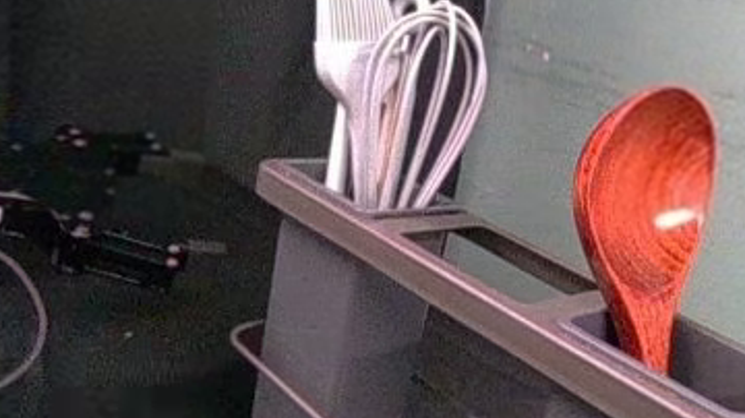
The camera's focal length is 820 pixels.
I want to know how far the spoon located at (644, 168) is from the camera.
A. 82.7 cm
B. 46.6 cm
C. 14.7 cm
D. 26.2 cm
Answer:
D
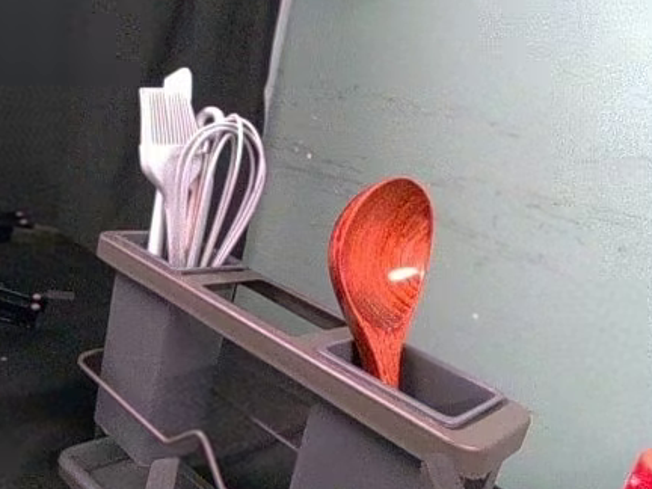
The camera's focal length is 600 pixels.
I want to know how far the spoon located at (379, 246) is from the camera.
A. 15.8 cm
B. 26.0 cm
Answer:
B
